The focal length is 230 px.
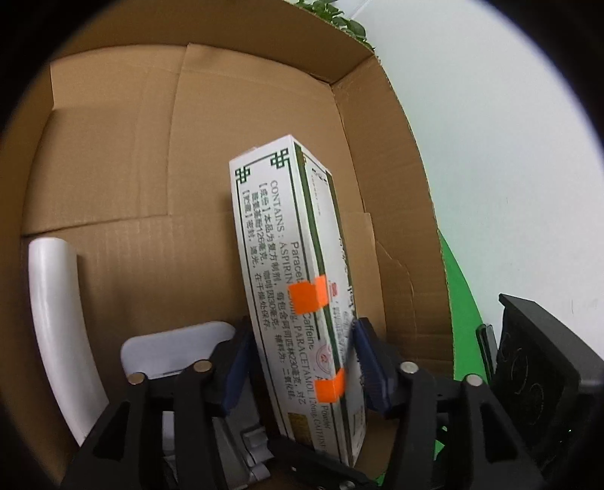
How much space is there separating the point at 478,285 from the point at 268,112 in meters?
0.57

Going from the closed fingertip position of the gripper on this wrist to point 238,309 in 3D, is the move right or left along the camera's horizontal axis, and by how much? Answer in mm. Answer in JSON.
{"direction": "left", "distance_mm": 42}

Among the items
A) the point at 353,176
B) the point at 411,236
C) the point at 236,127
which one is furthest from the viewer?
the point at 353,176

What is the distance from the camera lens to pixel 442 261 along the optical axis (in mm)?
169

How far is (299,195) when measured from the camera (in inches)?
3.61

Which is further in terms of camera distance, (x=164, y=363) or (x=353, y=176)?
(x=353, y=176)

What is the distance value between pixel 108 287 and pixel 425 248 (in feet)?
0.77

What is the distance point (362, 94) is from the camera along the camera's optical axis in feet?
0.67

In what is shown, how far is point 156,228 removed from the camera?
4.84 inches

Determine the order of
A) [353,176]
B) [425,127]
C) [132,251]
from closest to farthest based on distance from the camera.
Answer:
[132,251]
[353,176]
[425,127]

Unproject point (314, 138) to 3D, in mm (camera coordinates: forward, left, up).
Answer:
(209, -11, 122)

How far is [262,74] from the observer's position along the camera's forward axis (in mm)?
180

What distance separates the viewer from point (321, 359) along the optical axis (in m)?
0.09

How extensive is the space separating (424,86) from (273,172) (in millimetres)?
705

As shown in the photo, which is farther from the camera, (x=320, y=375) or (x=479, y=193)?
(x=479, y=193)

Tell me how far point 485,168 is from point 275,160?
1.871ft

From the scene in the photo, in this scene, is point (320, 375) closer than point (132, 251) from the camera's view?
Yes

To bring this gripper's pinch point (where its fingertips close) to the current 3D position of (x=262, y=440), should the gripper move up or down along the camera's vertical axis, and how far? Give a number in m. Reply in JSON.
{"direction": "down", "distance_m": 0.079}

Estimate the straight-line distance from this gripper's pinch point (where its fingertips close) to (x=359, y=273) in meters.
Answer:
0.10

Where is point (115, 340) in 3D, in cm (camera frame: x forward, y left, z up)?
(9.7, 10.9, -4.6)

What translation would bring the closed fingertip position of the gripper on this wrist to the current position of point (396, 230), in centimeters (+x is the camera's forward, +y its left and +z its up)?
(7.0, -8.6, 6.3)

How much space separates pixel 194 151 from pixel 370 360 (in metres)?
0.17

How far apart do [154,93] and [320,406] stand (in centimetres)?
23.8

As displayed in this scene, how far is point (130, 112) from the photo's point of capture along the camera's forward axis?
4.32 inches

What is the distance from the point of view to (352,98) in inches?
8.44

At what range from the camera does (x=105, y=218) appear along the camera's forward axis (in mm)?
102

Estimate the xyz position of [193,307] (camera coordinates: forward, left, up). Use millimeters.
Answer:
(128, 67, -28)
